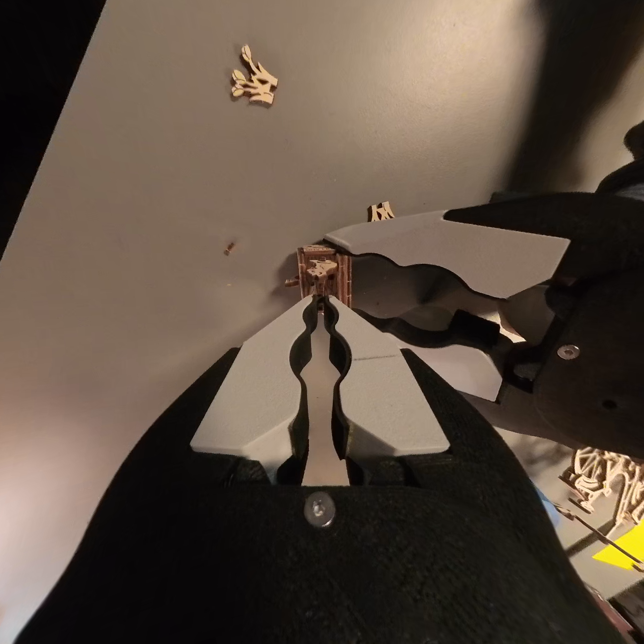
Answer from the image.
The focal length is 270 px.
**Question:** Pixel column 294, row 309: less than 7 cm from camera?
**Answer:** no

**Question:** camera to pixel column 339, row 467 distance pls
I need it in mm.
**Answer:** about 231 mm

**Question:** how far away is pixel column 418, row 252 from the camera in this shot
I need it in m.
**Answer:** about 0.115 m

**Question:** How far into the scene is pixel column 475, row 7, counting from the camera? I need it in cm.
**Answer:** about 12.6 cm

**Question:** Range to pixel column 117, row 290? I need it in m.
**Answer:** about 0.158 m

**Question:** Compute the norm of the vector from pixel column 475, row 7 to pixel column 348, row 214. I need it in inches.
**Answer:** about 4.2 in

